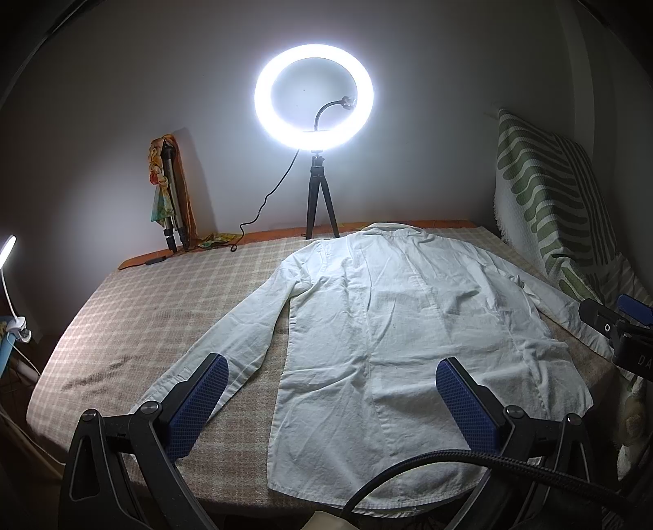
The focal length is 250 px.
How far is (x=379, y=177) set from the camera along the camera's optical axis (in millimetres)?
636

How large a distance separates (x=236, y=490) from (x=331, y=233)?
1.854 ft

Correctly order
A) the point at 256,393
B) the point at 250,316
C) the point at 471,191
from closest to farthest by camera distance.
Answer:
the point at 256,393 < the point at 250,316 < the point at 471,191

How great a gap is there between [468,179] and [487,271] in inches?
14.96

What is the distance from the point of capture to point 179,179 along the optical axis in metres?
0.529

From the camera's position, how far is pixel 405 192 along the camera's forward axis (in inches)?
26.23

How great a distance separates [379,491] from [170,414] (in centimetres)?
20.7

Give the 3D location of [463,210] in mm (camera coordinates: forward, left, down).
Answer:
(702, -429, -234)

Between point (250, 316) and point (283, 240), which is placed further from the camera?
point (283, 240)

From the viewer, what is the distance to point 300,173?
23.77 inches

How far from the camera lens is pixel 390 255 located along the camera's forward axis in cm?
51.0

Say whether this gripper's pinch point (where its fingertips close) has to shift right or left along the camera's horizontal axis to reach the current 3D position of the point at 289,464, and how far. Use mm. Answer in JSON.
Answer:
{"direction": "left", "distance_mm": 39}

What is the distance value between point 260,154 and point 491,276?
1.980 ft

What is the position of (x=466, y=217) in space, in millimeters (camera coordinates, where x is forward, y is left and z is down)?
(717, -451, -215)

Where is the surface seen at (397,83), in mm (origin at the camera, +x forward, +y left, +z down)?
(479, -177, -517)

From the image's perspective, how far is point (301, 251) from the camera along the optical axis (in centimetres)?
53.4

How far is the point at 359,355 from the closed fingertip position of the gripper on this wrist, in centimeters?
18.7

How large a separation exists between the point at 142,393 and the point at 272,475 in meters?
0.219

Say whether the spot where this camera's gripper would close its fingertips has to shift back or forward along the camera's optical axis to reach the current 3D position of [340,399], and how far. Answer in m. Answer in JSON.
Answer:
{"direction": "forward", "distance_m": 0.130}

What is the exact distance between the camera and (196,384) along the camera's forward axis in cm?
8.4

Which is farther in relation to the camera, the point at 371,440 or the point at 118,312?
the point at 118,312

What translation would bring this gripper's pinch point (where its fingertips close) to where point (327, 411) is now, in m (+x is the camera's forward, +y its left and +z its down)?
(0.117, 0.001, 0.105)

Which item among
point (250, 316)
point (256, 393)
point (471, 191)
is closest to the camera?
point (256, 393)

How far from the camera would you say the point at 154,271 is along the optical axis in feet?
1.763

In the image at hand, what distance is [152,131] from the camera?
1.514 feet

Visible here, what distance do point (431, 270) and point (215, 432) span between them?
0.450 m

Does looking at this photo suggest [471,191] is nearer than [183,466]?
No
